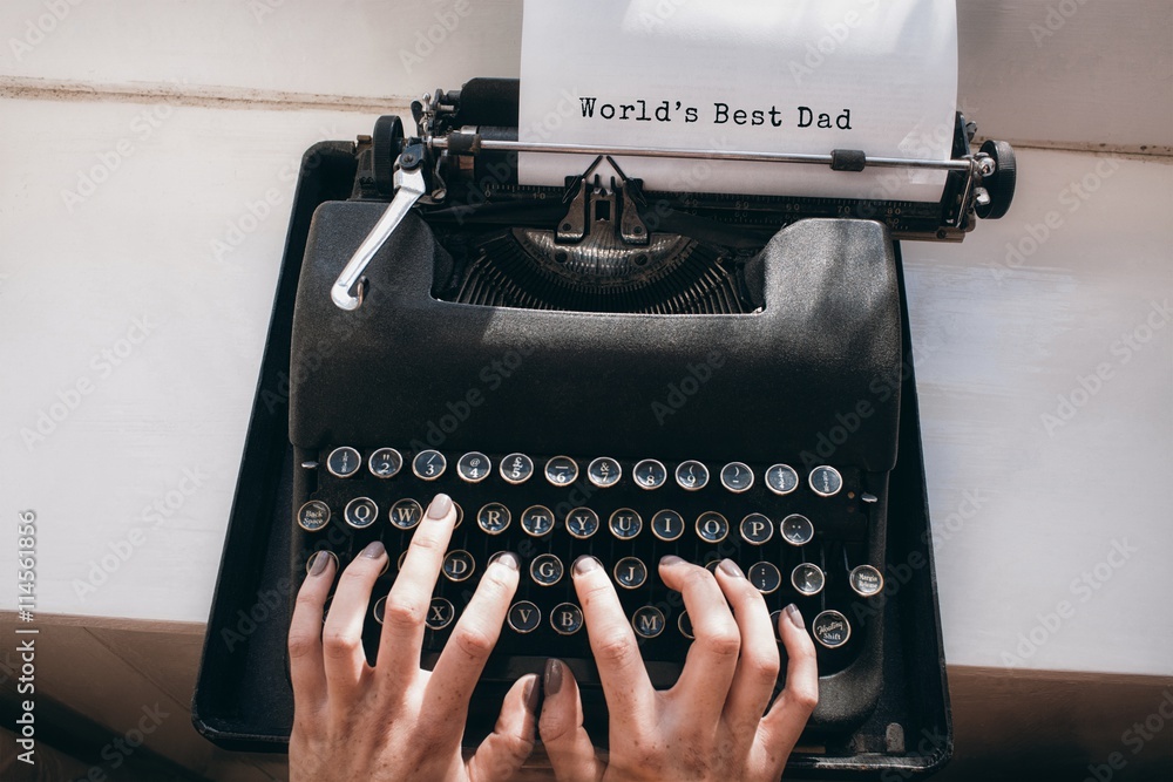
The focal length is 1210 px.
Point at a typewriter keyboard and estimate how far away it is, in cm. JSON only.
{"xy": [614, 530], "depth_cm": 51.4}
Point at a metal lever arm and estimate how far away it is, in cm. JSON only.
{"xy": [378, 237], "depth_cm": 52.2}
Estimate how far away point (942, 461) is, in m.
0.62
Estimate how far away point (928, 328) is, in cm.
65.8
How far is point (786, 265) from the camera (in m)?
0.54
